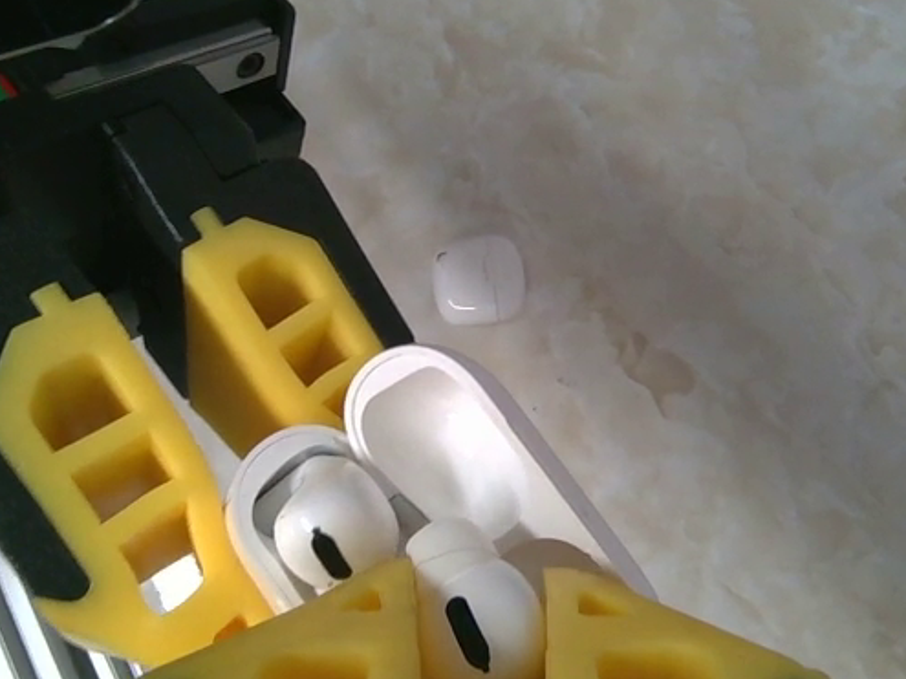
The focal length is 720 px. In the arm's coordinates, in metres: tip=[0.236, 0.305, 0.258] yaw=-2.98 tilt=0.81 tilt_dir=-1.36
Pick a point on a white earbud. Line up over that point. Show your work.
White earbud: pixel (484, 637)
Going straight down, the gripper lands at: (486, 607)
Gap right in the image ≈ 0.001 m
Gap up in the image ≈ -0.003 m
Image right, in the arm's axes = (cos(yaw), sin(yaw)) = (cos(-2.98), sin(-2.98)) = (-0.987, -0.161)
Image up, in the arm's axes = (-sin(yaw), cos(yaw)) = (0.161, -0.987)
Move = gap right * image right + gap up * image up = 0.001 * (-0.987, -0.161) + (-0.003) * (0.161, -0.987) = (-0.001, 0.003) m
Goal = tip + move = (0.236, 0.305) + (-0.001, 0.003) = (0.235, 0.308) m
Distance to move = sqrt((-0.001)^2 + 0.003^2) = 0.003 m
Lined up before the move (within 0.02 m)? 0.003 < 0.02, so yes
